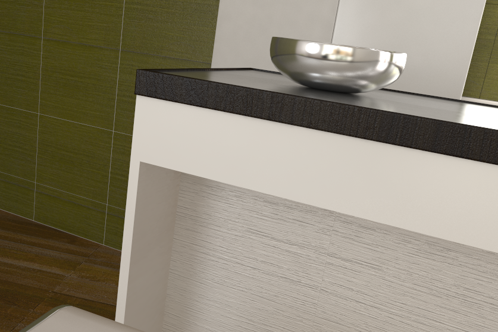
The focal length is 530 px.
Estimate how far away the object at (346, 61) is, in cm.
125.0
